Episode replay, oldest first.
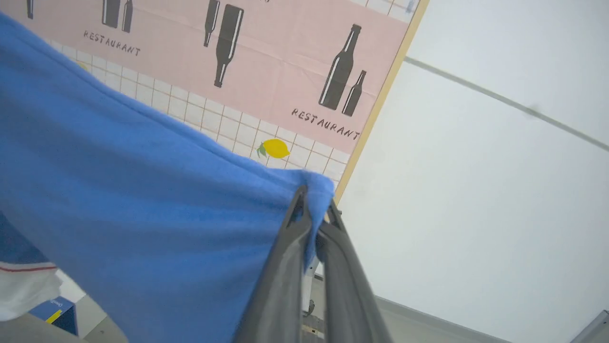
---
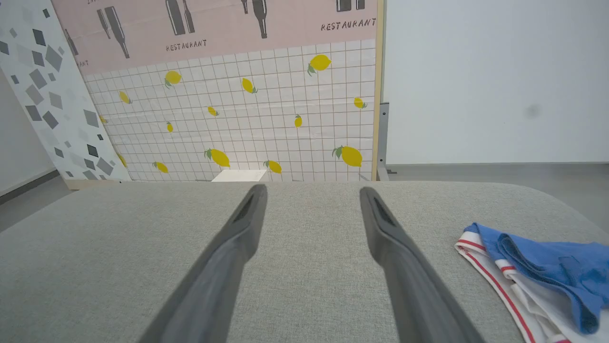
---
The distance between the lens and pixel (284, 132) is 97.2cm.
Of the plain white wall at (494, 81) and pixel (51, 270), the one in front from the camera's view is pixel (51, 270).
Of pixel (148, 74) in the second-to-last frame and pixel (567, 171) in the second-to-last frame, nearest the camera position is pixel (148, 74) in the second-to-last frame.
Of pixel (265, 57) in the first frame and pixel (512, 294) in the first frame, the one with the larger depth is pixel (512, 294) in the first frame.
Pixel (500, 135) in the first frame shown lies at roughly 70.1cm from the camera.
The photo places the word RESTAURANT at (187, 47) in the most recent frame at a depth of 88.0cm.
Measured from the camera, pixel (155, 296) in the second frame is 26.6cm away.
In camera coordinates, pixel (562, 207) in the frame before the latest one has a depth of 75.1cm.
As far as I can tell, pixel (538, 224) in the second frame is 32.5cm from the camera.
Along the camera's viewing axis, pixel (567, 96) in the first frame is 61.9cm out.
